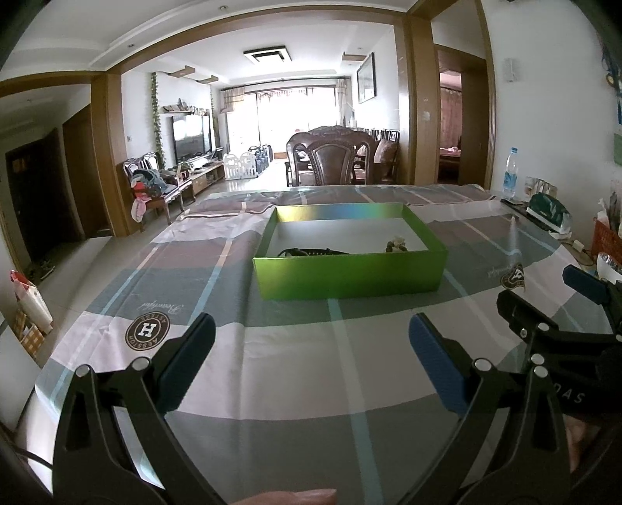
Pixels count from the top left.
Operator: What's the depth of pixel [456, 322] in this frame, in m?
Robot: 0.27 metres.
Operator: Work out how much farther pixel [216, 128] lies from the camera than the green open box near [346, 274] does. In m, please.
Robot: 4.81 metres.
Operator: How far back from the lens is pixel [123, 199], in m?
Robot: 2.42 metres.
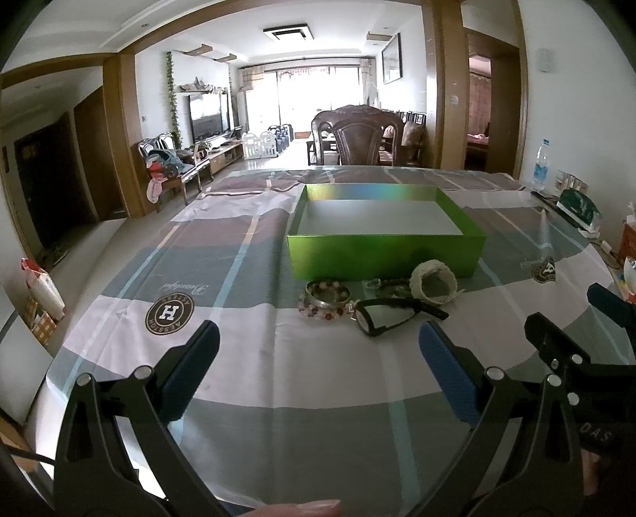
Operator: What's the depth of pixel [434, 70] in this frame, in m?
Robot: 1.69 metres.
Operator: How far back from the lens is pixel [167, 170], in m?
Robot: 2.48 metres.
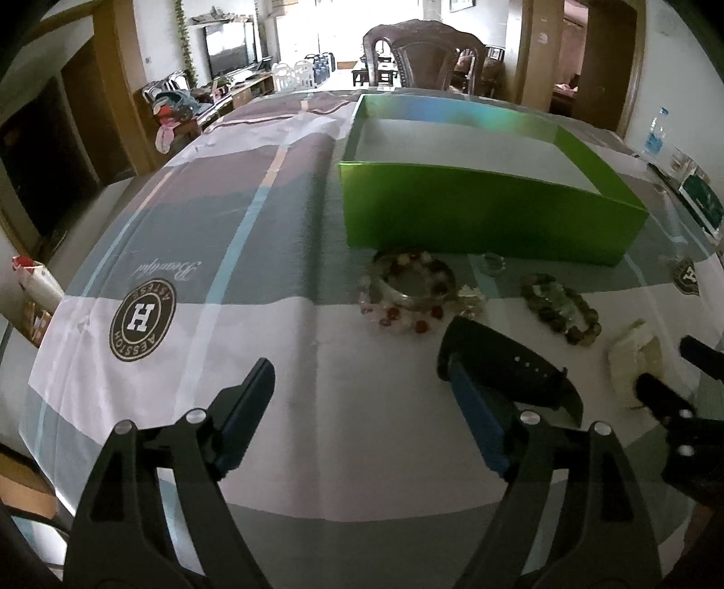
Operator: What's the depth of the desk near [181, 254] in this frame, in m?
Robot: 0.22 metres.
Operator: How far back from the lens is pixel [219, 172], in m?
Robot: 0.32 metres.
